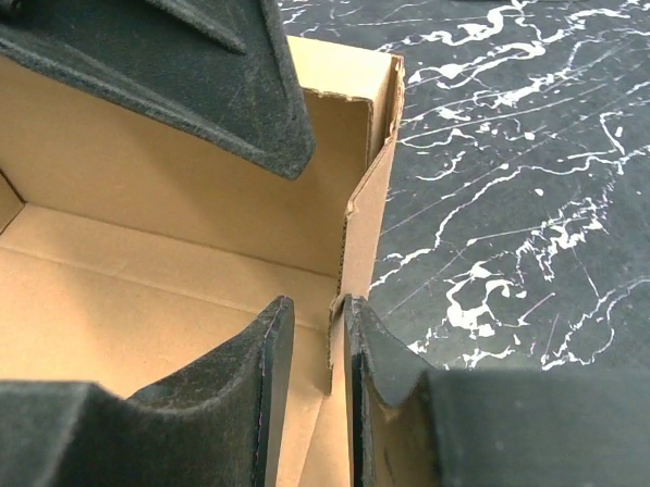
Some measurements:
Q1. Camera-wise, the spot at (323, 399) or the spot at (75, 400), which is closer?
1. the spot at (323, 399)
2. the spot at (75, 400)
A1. 2. the spot at (75, 400)

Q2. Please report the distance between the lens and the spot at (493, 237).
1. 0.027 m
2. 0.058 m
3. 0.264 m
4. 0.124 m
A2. 3. 0.264 m

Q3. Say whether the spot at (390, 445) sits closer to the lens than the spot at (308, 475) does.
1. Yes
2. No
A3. 1. Yes

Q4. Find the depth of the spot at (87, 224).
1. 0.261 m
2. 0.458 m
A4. 1. 0.261 m

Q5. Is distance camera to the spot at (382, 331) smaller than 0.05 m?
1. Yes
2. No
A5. 2. No

